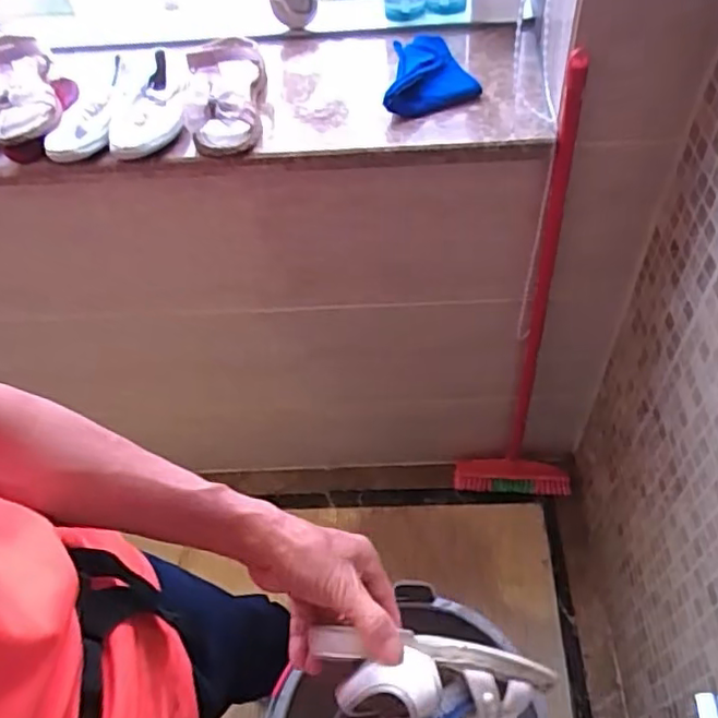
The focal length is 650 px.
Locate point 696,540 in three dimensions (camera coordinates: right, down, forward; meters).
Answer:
(0.416, 0.222, 0.792)

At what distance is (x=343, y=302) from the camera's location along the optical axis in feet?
3.38

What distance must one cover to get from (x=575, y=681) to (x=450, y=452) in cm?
48.3

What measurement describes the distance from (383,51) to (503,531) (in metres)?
0.96

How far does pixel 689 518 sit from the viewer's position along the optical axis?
2.694 feet

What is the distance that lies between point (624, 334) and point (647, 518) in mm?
280

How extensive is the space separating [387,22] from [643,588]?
3.098ft

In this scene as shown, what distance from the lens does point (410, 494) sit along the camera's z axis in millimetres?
1479

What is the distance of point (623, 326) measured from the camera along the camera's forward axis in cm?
99.3

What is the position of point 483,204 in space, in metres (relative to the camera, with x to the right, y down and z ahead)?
(0.165, -0.205, 0.834)

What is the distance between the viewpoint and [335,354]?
1144 millimetres

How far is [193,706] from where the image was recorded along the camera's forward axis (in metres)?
0.53

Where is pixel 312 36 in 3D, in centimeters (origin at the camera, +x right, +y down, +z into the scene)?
(-6.5, -45.5, 88.7)

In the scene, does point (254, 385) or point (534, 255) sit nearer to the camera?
point (534, 255)

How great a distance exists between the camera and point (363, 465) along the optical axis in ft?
4.89

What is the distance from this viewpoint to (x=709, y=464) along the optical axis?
2.428 feet

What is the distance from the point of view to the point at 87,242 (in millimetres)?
892

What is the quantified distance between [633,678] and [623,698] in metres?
0.09

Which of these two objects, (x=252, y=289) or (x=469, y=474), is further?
(x=469, y=474)

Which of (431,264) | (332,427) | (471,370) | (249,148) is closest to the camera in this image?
(249,148)

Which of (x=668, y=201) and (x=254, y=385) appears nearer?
(x=668, y=201)

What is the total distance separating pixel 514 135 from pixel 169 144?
0.40 meters

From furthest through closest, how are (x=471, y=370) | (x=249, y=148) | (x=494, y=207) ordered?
(x=471, y=370) → (x=494, y=207) → (x=249, y=148)
